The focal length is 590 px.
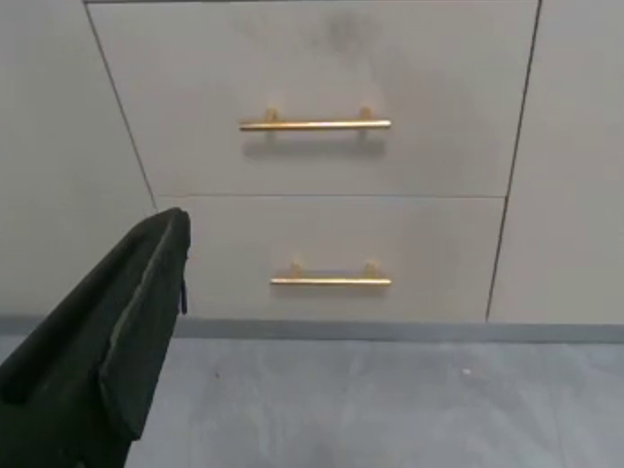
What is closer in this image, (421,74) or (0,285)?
(421,74)

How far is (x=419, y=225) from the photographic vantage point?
74.2 cm

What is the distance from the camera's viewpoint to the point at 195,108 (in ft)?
2.091

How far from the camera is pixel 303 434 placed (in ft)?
2.694

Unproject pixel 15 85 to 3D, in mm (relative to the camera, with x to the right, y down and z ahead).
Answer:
(-304, -153, 638)

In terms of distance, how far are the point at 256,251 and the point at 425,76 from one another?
0.320 meters

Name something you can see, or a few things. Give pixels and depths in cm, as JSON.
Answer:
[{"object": "closed drawers", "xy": [315, 101], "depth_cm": 62.5}]

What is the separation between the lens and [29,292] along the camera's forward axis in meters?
0.884

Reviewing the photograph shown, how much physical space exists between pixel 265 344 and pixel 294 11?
543mm

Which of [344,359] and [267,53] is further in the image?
[344,359]

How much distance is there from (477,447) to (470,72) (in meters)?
0.495

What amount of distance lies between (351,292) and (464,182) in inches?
9.40

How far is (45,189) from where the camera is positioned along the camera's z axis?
0.736 m

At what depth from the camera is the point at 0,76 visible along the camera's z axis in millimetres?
632

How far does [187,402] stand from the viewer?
0.884 meters

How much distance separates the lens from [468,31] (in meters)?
0.563

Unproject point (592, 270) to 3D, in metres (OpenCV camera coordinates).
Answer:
(0.391, 0.052, 0.783)

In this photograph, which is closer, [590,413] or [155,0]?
[155,0]
